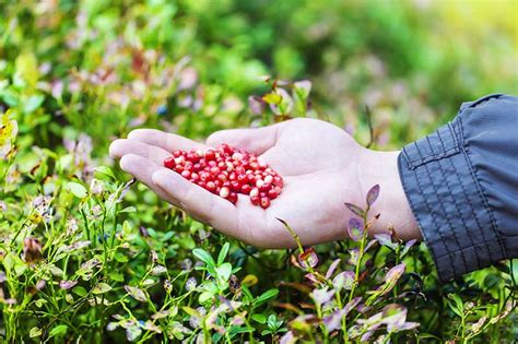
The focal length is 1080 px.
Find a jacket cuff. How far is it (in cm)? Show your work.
Location: (449, 203)
Opposite edges: (426, 137), (472, 270)
Span in the image = sqrt((472 - 426)^2 + (270 - 137)^2) = 141 px
Actual span: about 9.0 cm
Distance from the camera = focal length * actual span / span in the image = 1080 * 9.0 / 141 = 68.9 cm
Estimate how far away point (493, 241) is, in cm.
68.4
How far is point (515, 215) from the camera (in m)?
0.679
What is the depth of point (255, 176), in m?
0.739
